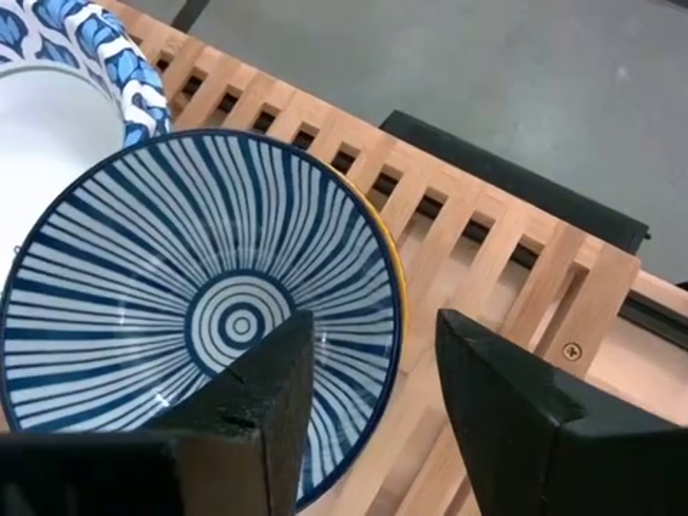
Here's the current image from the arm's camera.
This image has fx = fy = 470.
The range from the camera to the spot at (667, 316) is 38.7 cm.
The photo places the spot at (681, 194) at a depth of 112.7 cm.
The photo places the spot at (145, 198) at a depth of 21.3 cm.
